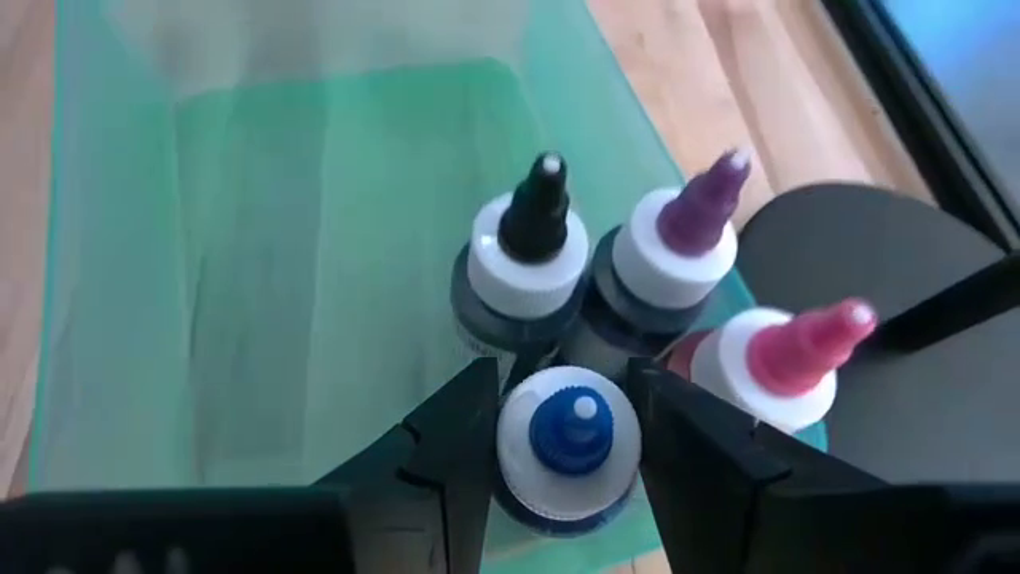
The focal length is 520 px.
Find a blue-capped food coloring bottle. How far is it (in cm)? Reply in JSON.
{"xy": [568, 437], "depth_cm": 8.1}
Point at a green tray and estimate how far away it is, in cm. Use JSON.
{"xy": [239, 239], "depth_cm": 21.4}
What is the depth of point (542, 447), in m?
0.08
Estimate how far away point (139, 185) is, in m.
0.22
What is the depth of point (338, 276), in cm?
21.2
